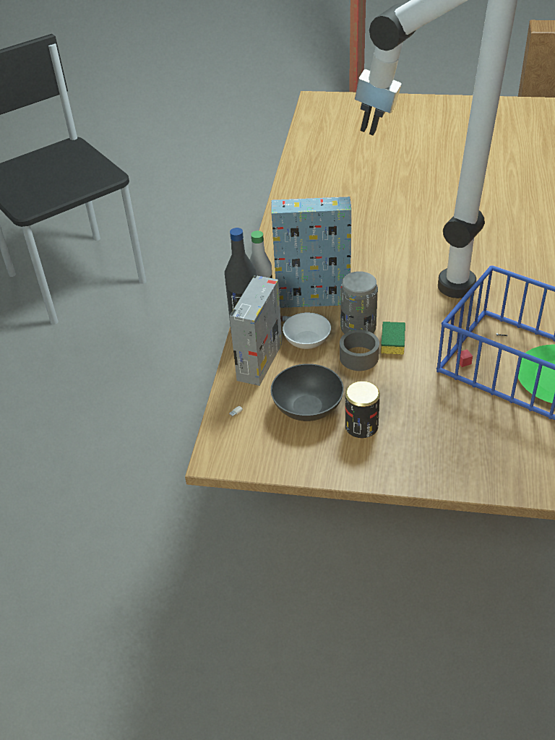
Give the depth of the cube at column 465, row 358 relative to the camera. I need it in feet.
6.6 feet
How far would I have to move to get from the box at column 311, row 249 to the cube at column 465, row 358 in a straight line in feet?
1.5 feet
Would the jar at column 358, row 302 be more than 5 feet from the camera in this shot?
Yes
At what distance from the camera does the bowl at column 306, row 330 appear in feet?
7.0 feet
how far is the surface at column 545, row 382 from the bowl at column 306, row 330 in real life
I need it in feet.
1.9 feet
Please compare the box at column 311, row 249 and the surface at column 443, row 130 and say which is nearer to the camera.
The box at column 311, row 249
